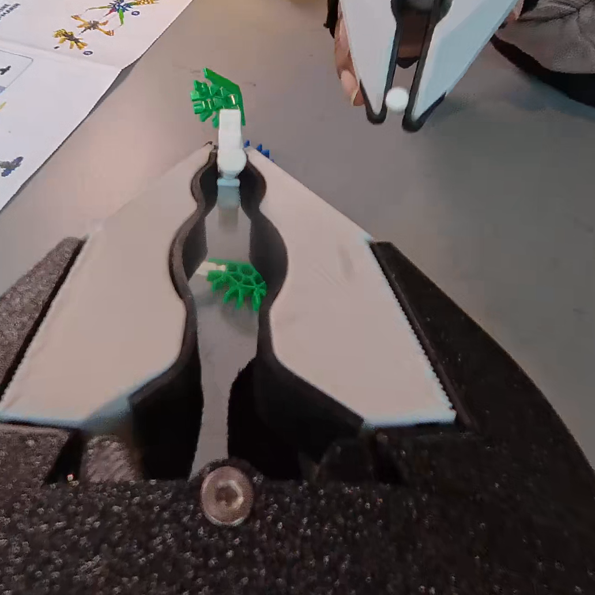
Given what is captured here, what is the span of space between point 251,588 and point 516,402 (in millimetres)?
45

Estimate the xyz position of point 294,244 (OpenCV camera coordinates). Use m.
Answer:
(-0.001, -0.012, 0.096)

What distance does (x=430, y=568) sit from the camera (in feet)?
0.18

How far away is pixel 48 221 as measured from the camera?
224 millimetres

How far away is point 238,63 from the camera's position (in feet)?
0.98

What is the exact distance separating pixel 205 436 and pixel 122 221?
4.64 inches

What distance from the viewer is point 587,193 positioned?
0.27m

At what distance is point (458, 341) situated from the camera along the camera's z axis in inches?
3.25

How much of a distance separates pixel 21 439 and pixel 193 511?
0.03 m

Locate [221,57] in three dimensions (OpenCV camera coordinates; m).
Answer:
(-0.055, -0.171, 0.300)

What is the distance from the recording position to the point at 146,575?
0.167 feet

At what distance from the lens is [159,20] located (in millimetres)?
313

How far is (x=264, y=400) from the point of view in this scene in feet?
0.28

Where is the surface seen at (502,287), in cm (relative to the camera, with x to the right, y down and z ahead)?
(9.5, -0.8, 24.1)

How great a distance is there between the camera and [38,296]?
7.9cm
